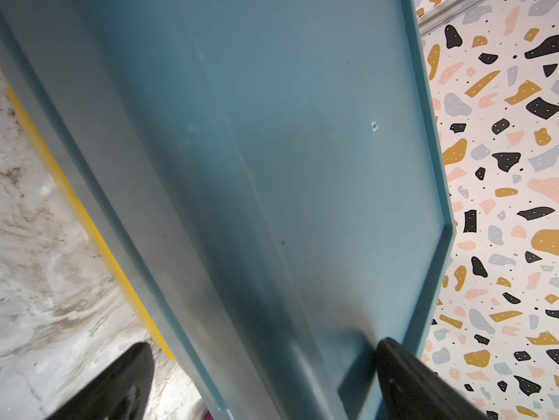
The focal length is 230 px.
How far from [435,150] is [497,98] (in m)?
0.527

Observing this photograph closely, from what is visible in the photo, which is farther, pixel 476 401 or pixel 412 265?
pixel 476 401

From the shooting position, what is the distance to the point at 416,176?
15.0 centimetres

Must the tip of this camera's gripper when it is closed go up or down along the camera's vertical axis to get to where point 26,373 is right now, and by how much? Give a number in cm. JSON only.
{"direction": "down", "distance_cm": 6.4}

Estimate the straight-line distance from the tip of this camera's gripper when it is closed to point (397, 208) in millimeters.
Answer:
92

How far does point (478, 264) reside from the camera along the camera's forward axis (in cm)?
59.2

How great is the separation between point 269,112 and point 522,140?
0.676m

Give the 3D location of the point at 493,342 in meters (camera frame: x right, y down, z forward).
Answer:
(0.517, 0.302, 0.596)

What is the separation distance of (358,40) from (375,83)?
1.9 centimetres

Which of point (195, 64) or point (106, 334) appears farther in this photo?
point (106, 334)

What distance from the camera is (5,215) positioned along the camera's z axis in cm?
16.4

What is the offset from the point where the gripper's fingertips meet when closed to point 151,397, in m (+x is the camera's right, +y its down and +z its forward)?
(-0.123, 0.123, 0.128)

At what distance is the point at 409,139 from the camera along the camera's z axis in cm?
14.5

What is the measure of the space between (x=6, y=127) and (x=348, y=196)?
0.257 metres

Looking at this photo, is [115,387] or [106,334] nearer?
[115,387]

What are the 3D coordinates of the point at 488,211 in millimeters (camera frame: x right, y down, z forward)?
(471, 4, 566)

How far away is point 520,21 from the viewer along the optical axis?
488 millimetres

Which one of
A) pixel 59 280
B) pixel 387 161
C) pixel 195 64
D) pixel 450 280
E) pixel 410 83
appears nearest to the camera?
pixel 195 64

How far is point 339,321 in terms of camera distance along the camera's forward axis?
0.082 metres

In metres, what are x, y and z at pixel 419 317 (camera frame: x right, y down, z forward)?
(0.075, 0.054, 0.131)

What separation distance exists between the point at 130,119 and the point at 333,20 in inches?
3.44

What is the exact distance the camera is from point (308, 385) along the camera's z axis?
0.060m

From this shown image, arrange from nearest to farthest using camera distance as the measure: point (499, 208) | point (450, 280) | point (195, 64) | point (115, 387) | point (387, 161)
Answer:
1. point (195, 64)
2. point (115, 387)
3. point (387, 161)
4. point (499, 208)
5. point (450, 280)

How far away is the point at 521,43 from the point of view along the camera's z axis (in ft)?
1.618

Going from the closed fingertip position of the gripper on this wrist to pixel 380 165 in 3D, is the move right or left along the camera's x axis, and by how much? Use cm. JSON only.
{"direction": "right", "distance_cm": 5.4}

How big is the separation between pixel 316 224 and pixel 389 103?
0.291 feet

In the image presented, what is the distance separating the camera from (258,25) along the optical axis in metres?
0.065
